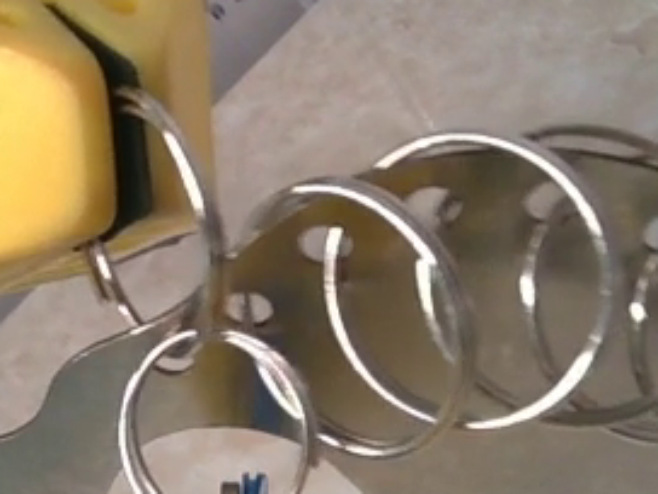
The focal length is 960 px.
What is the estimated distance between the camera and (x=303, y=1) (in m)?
0.869

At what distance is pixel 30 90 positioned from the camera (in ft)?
0.254

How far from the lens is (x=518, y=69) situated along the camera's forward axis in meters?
0.565

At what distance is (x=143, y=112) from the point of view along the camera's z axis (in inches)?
3.21

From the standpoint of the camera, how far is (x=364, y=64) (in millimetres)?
686

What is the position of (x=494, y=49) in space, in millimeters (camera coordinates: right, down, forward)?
(99, -120, 597)

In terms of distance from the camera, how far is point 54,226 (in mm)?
80

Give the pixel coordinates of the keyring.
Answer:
(618, 274)

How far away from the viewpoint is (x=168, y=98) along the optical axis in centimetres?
8.7

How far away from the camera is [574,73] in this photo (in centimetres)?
53.1
